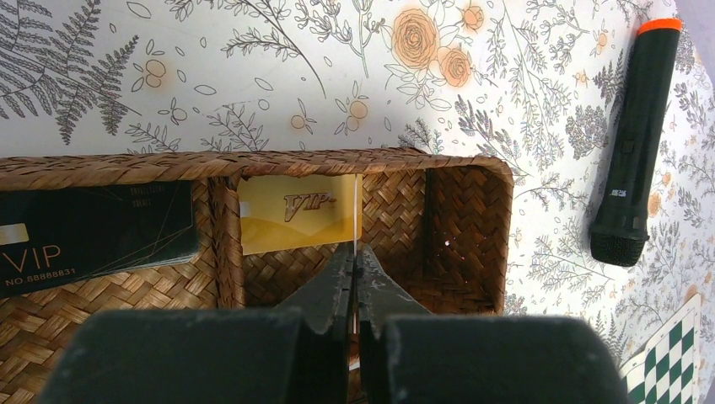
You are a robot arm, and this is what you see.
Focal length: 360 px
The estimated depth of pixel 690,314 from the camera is 558 mm.
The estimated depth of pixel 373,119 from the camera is 243 mm.
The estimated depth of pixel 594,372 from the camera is 31 mm.
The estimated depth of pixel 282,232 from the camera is 213 mm.
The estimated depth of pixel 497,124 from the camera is 299 mm.
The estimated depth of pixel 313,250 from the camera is 239 mm.
